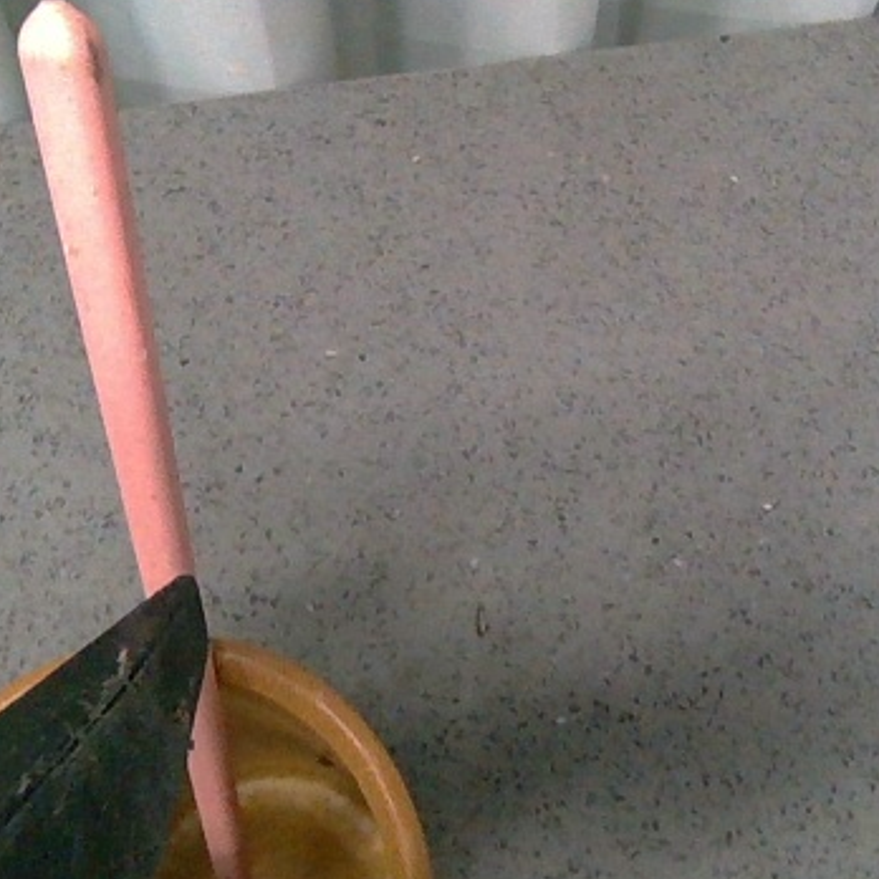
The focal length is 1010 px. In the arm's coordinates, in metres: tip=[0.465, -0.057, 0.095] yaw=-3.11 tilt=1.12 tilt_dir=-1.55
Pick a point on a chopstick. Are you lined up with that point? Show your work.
Chopstick: pixel (112, 316)
Where the gripper would land if lowered straight down: (525, 871)
Error right in the image ≈ -0.053 m
Error up in the image ≈ 0.030 m
Image right, in the arm's axes = (cos(yaw), sin(yaw)) = (cos(-3.11), sin(-3.11)) = (-1.000, -0.032)
Image up, in the arm's axes = (-sin(yaw), cos(yaw)) = (0.032, -1.000)
Move = error right × image right + error up × image up = -0.053 × (-1.000, -0.032) + 0.030 × (0.032, -1.000) = (0.054, -0.028) m
Goal = tip + move = (0.465, -0.057) + (0.054, -0.028) = (0.519, -0.085) m
Length of the move = √(0.054² + (-0.028)²) = 0.061 m
Lined up (within 0.02 m)? 0.061 ≥ 0.02, so no
